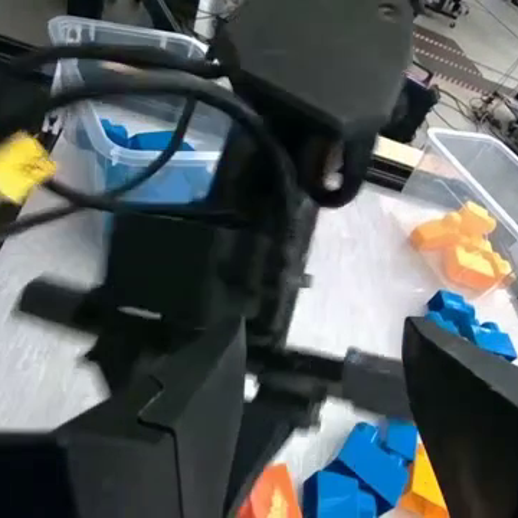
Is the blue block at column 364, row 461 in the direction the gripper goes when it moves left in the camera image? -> No.
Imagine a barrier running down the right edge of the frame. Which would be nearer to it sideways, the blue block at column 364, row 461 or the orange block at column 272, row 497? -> The blue block.
